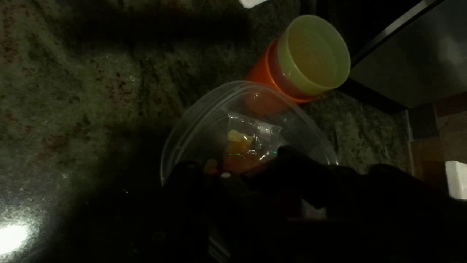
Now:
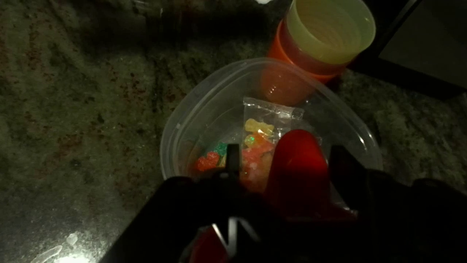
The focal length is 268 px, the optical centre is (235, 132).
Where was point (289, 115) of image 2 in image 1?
[268, 130]
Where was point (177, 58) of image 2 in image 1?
[163, 59]
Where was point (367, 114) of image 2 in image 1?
[329, 124]
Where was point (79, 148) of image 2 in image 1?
[65, 150]
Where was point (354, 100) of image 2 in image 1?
[320, 111]
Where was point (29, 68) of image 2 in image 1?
[5, 60]
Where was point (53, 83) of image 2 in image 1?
[34, 79]
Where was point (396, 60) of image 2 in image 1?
[358, 79]
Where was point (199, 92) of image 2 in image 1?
[195, 113]
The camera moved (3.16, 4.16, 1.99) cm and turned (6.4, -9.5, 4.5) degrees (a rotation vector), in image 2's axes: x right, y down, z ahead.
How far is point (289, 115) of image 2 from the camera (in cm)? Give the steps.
Match in image 1: (268, 130)
Lens distortion: small
Corrected for the turn = (268, 130) rotated by (-6.4, 9.5, -4.5) degrees = (316, 156)
Shift in y = 156 - 115 = 41 px
Pixels from centre = 156 - 132 = 24 px
Depth = (focal length · move down - pixels from centre · move ahead) / shift = (268 · 4.16 - 24 · 1.99) / 41 = (1114.88 - 47.76) / 41 = 1067.12 / 41 = 26.0 cm
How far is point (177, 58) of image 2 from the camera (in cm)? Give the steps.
Match in image 1: (163, 59)
Lens distortion: small
Corrected for the turn = (163, 59) rotated by (-6.4, 9.5, -4.5) degrees = (206, 96)
Shift in y = 96 - 58 = 38 px
Pixels from centre = 96 - 132 = -36 px
Depth = (focal length · move down - pixels from centre · move ahead) / shift = (268 · 4.16 - (-36) · 1.99) / 38 = (1114.88 - (-71.64)) / 38 = 1186.52 / 38 = 31.2 cm
